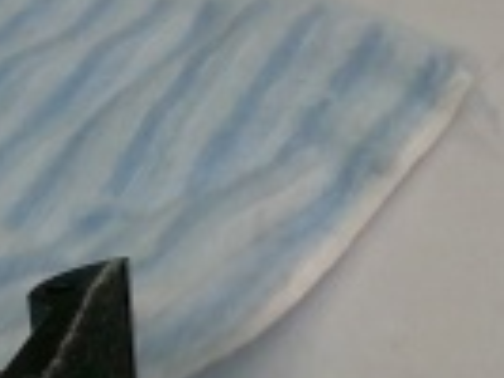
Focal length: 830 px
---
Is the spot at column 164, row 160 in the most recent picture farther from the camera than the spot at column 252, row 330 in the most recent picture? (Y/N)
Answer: Y.
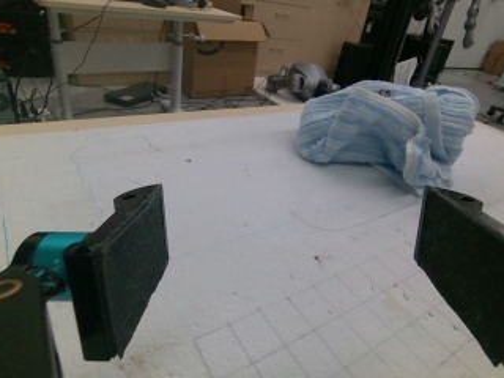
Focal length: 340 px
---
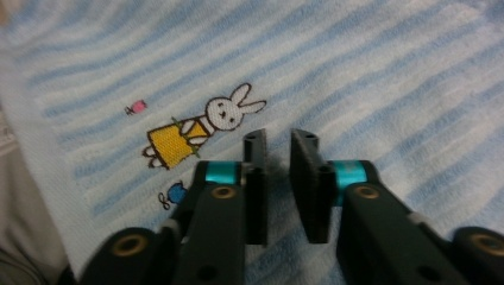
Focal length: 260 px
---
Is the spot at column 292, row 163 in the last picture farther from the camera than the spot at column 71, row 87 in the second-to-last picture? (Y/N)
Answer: N.
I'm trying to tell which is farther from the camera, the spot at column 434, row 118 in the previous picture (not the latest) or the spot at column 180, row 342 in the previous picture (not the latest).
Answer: The spot at column 434, row 118 in the previous picture (not the latest).
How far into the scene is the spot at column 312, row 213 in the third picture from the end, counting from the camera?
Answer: Roughly 20.5 cm.
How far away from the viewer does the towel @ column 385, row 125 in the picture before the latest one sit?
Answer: Roughly 32.5 cm.
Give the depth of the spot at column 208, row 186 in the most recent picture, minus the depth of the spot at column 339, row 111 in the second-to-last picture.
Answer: -26.2 cm.
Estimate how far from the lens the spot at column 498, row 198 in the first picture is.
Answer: Roughly 20.5 cm.
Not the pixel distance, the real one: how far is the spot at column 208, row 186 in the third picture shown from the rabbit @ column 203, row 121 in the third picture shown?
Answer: Roughly 9.4 cm.
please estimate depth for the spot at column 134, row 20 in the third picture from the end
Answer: Roughly 26.6 cm.
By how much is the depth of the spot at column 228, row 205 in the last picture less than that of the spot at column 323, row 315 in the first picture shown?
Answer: 11.7 cm.
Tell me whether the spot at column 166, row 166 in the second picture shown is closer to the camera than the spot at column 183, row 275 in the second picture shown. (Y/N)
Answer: N.
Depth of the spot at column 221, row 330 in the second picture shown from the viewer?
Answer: Roughly 17.6 cm.
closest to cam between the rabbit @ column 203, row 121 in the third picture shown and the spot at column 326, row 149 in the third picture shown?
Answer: The spot at column 326, row 149 in the third picture shown.
